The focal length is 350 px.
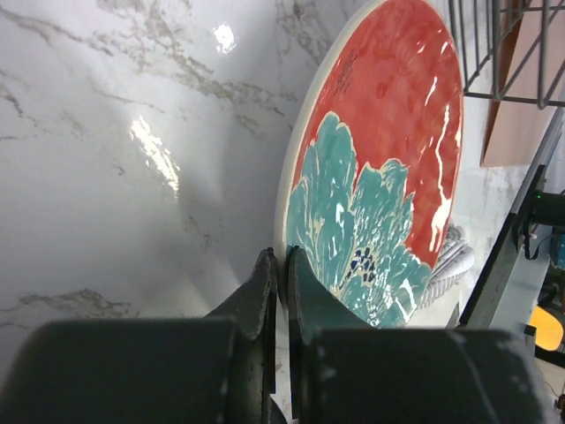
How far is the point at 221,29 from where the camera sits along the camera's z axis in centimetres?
13.7

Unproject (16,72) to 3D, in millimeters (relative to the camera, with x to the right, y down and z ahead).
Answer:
(-75, -39, 95)

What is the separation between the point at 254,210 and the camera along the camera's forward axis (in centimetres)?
16.7

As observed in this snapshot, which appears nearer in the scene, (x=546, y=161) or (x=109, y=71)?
(x=109, y=71)

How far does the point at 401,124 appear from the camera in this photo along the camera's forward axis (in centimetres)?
22.2

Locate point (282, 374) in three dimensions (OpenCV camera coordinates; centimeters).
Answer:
(-0.1, 3.9, 8.3)

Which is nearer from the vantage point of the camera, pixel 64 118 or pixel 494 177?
pixel 64 118

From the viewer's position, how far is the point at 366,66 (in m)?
0.174

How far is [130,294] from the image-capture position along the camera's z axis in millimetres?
130

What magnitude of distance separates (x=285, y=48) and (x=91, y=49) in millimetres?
87

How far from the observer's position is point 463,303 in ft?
1.549

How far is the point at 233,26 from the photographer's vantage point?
0.463 feet

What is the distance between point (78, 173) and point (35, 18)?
4.4 cm

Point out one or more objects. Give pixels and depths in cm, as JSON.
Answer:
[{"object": "red plate", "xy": [388, 159], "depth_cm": 22.3}]

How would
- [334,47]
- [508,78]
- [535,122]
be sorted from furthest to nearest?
[535,122] > [508,78] > [334,47]

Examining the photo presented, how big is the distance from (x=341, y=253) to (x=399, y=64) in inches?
4.48

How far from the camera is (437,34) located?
7.91 inches

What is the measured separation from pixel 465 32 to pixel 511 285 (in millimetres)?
573
